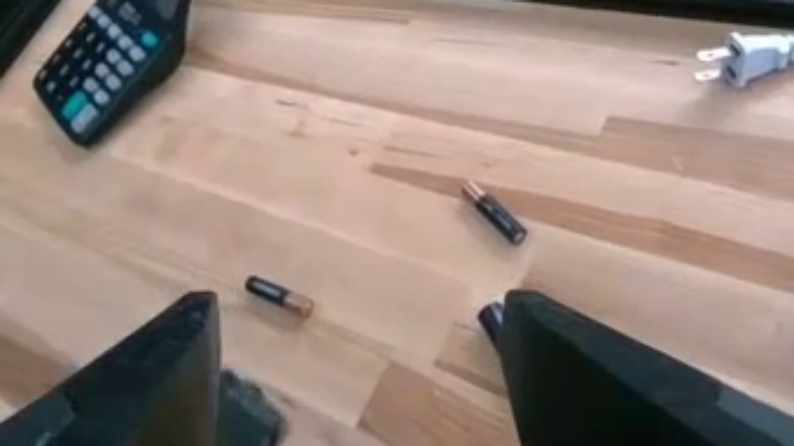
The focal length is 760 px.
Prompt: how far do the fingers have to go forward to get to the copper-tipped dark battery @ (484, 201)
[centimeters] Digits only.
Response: 27.7

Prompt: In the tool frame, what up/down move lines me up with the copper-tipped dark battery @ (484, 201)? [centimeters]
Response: 8.9 down

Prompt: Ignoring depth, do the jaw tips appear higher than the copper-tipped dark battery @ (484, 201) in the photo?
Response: no

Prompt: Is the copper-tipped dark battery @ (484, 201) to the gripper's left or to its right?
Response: right

